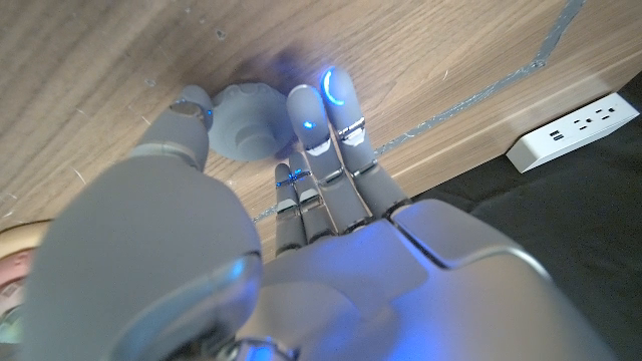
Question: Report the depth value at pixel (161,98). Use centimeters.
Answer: 12.7 cm

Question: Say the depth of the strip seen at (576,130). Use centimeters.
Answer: 35.1 cm

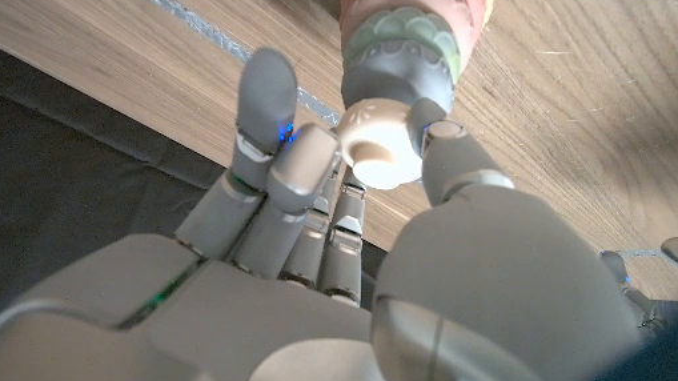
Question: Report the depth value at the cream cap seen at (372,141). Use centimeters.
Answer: 13.4 cm

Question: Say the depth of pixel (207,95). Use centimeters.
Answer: 34.2 cm

